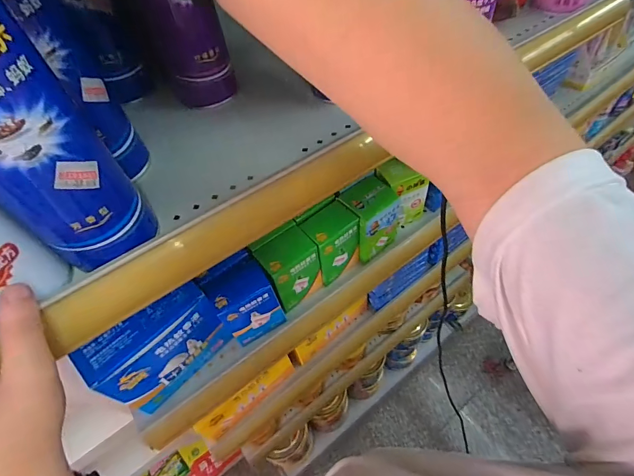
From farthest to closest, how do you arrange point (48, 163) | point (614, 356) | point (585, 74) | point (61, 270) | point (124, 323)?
point (585, 74), point (124, 323), point (61, 270), point (48, 163), point (614, 356)

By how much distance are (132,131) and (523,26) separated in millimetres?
485

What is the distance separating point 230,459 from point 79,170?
1.470m

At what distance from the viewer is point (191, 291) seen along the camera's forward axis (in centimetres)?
40.1

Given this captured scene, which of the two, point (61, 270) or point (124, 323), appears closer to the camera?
point (61, 270)

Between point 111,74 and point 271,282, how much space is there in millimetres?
268

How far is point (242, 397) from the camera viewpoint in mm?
589

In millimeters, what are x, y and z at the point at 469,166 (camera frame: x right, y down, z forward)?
(89, -41, 201)

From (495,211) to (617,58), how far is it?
35.61 inches

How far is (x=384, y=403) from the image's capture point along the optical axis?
4.759 feet

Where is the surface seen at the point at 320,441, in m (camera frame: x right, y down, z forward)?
(0.014, 0.695, 1.197)

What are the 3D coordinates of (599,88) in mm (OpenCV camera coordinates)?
(622, -326, 746)

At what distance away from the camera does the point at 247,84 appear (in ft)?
1.332

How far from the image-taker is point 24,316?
224 millimetres

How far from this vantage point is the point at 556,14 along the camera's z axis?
1.461 ft

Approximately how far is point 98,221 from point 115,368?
19.5 cm

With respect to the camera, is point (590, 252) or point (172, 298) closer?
point (590, 252)

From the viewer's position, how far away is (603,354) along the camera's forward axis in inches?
6.55

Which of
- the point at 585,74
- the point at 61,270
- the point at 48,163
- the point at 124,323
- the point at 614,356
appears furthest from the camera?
the point at 585,74

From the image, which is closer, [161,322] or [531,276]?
[531,276]

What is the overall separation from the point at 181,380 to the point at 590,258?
17.38 inches

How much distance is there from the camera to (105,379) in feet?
1.147

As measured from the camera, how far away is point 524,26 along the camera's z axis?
447 mm
